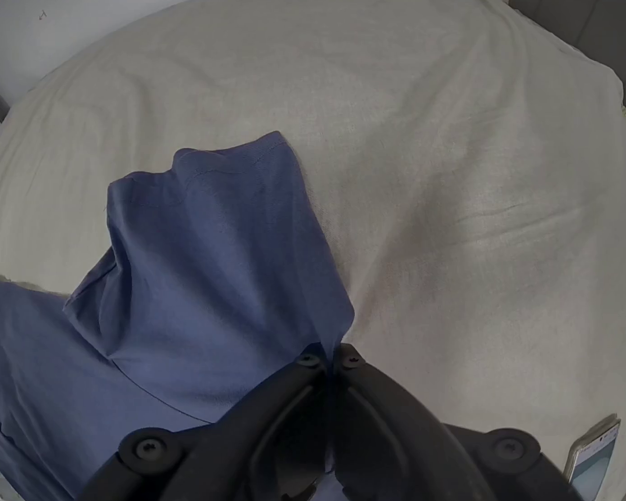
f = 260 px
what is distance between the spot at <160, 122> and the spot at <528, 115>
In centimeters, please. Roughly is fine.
Around 36 centimeters.

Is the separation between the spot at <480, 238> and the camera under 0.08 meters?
no

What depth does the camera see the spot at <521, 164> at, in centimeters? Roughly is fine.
Looks like 15 centimeters.

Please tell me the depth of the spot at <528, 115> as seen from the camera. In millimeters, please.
Somewhere near 162 millimeters.

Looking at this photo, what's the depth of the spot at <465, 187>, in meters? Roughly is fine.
0.15 meters or so.

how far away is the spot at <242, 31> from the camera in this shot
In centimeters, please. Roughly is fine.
About 25 centimeters.

